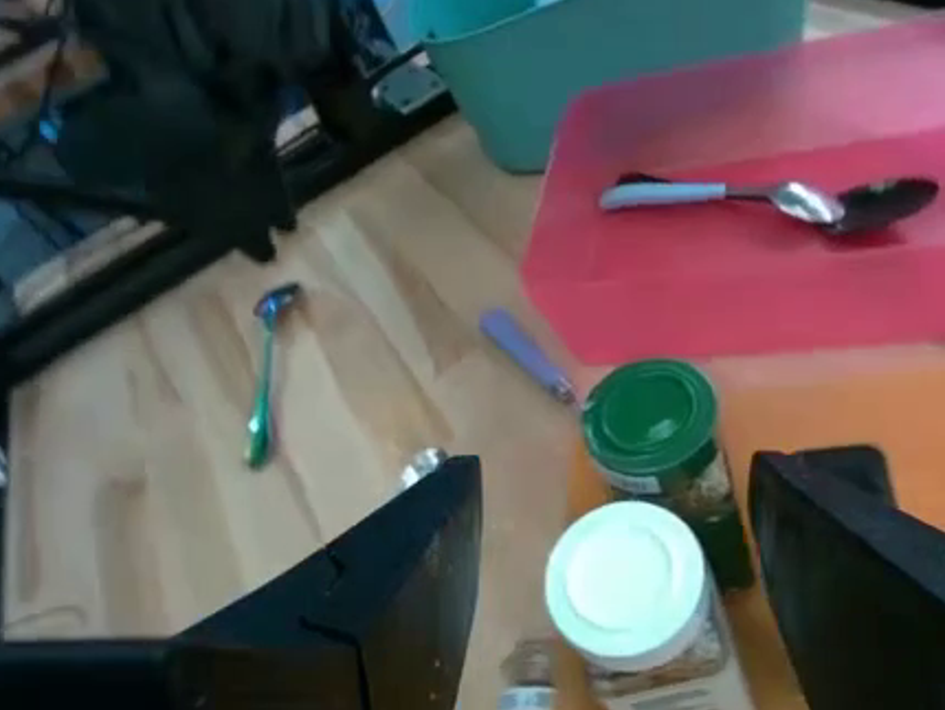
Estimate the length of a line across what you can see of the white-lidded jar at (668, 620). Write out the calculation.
Physical size ~ 4.2 cm
Opposite edges: (578, 651), (720, 603)
Size in the image = sqrt((720 - 578)**2 + (651 - 603)**2) = 150 px
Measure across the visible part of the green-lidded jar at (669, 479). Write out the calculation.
Physical size ~ 3.7 cm
Opposite edges: (614, 491), (726, 467)
Size in the image = sqrt((726 - 614)**2 + (491 - 467)**2) = 115 px
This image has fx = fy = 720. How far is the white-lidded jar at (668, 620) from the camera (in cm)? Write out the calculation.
Depth = focal length * physical size / size in the image = 720 * 4.2 / 150 = 20.2 cm
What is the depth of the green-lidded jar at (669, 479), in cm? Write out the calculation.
Depth = focal length * physical size / size in the image = 720 * 3.7 / 115 = 23.2 cm
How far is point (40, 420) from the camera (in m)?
0.53
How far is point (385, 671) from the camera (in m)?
0.06
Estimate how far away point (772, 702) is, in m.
0.26
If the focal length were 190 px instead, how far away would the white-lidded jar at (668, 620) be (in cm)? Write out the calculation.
Depth = focal length * physical size / size in the image = 190 * 4.2 / 150 = 5.3 cm
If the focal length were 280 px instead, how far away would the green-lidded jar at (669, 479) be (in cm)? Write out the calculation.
Depth = focal length * physical size / size in the image = 280 * 3.7 / 115 = 9.0 cm
